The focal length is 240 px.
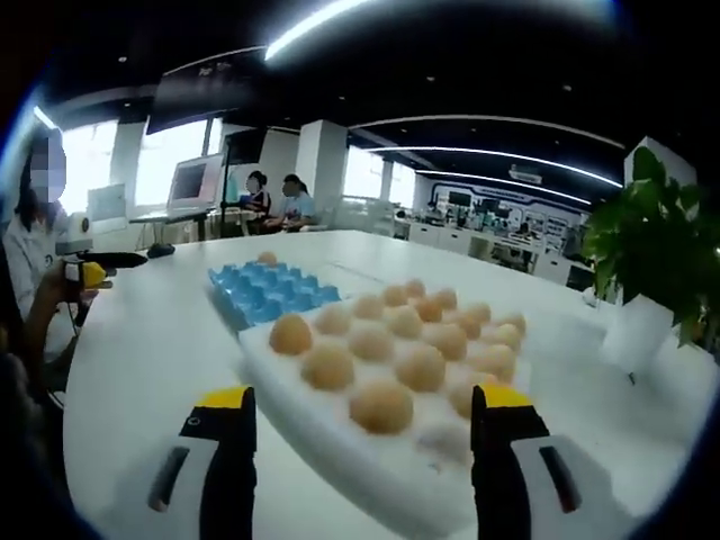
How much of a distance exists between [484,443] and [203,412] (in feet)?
0.389

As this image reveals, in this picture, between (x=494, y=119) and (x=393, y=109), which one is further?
(x=393, y=109)

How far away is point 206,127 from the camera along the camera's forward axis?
2993 millimetres

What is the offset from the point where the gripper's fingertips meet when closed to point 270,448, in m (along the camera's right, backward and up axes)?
(-0.090, -0.024, -0.089)

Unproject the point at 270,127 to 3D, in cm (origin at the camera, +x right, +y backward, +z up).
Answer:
(-189.4, -385.4, 307.8)

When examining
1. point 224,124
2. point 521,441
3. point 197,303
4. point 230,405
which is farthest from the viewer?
point 224,124

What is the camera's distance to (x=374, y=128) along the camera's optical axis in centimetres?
377.4

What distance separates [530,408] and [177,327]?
0.401 meters

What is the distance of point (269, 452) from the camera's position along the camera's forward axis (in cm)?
14.7

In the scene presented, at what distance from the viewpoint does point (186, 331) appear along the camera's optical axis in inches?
10.56

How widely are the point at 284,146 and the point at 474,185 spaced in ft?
15.418

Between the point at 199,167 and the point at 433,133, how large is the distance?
3.862 metres

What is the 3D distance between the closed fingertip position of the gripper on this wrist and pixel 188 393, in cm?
20.7

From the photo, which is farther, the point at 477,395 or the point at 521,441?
the point at 477,395

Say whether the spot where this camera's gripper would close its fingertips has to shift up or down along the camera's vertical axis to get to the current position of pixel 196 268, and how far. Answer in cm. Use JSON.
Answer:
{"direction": "up", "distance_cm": 8.2}

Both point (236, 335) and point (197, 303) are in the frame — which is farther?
point (197, 303)

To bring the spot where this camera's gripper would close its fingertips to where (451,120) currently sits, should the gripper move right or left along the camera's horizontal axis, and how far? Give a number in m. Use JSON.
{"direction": "right", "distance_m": 1.327}

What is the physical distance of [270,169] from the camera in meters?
4.212

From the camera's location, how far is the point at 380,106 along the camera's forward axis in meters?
2.857

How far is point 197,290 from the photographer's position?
39.7cm

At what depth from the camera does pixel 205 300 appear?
0.369 metres

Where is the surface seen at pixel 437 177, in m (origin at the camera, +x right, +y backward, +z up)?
(1.931, -5.622, 2.665)

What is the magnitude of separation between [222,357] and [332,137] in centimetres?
465.0

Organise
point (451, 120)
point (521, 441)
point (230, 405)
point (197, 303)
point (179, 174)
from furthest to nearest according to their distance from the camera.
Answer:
point (451, 120)
point (179, 174)
point (197, 303)
point (230, 405)
point (521, 441)

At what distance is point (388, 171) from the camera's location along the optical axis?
5263 millimetres

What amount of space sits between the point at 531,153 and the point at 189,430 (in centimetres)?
450.3

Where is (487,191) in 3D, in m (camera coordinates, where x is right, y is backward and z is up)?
(3.219, -5.259, 2.252)
